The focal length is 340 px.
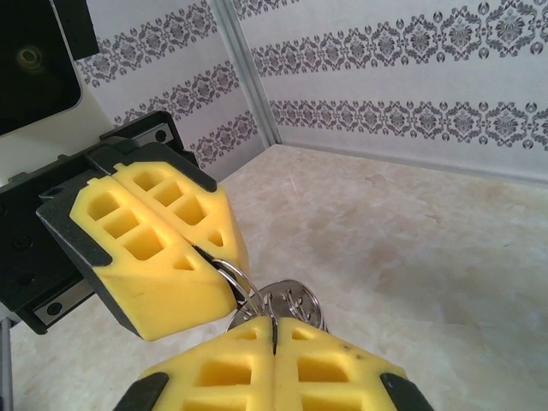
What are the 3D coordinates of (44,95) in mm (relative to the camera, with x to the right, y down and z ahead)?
(-80, -40, 116)

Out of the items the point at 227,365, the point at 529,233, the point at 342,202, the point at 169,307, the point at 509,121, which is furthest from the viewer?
the point at 342,202

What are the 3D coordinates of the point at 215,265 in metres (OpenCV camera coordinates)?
(-0.018, 0.017, 0.102)

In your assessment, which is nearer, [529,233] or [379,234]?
[529,233]

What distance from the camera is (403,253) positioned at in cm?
45.3

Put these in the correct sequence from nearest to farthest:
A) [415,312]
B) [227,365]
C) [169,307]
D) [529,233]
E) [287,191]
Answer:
1. [227,365]
2. [169,307]
3. [415,312]
4. [529,233]
5. [287,191]

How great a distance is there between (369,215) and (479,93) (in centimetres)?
23.8

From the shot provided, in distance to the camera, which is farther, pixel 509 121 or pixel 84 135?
pixel 509 121

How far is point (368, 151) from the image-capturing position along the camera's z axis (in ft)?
2.372

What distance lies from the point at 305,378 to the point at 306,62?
72.6 cm

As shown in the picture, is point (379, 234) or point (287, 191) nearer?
point (379, 234)

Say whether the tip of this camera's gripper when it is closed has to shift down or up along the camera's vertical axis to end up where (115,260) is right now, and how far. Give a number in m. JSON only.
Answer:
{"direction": "up", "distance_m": 0.020}

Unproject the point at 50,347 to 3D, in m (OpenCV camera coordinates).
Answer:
(-0.366, 0.226, 0.546)

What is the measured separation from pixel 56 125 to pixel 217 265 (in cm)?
9.0

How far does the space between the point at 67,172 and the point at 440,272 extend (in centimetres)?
40.9

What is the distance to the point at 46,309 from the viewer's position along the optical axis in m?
0.145

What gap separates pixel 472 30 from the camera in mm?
450

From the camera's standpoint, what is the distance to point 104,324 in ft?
1.785

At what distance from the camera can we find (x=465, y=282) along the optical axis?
386 mm

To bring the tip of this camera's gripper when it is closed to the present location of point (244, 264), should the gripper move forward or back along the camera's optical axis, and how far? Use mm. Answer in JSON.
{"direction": "forward", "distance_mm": 18}

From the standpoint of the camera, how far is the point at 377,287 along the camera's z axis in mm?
424

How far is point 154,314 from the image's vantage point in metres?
0.105

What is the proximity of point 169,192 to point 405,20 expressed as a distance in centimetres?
53.2

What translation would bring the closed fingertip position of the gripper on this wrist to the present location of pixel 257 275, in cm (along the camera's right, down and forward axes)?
(-2.7, 6.6, 42.6)

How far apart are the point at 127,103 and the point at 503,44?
66.9 centimetres

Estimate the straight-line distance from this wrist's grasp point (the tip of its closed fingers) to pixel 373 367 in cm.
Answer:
3.4

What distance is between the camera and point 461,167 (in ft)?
1.888
